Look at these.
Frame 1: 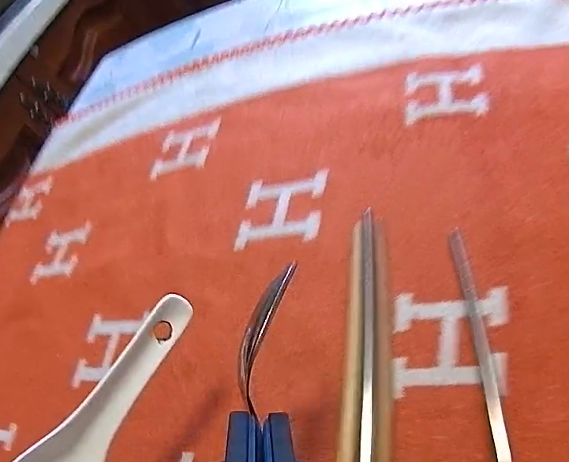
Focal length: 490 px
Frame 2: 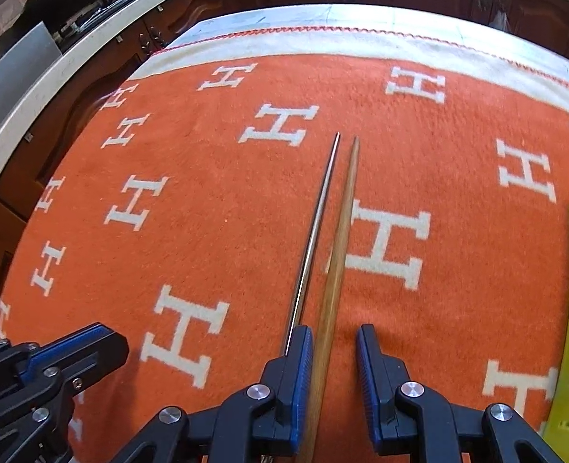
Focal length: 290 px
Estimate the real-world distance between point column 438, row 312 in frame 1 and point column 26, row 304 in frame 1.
Around 27.6 cm.
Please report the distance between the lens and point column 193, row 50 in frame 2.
Around 32.6 cm.
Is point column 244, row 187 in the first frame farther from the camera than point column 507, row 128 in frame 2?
Yep.
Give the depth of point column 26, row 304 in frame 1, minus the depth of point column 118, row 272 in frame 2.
13.7 cm.
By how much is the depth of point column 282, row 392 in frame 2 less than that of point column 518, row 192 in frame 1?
12.8 cm.
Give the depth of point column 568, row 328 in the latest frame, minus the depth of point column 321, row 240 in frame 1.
-14.3 cm.
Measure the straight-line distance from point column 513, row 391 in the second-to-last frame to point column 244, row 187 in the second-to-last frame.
Around 18.3 cm.
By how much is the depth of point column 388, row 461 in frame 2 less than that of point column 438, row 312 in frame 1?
9.7 cm.
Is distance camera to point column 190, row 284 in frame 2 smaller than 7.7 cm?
Nope.
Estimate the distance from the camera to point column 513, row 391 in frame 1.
Around 15.6 cm.
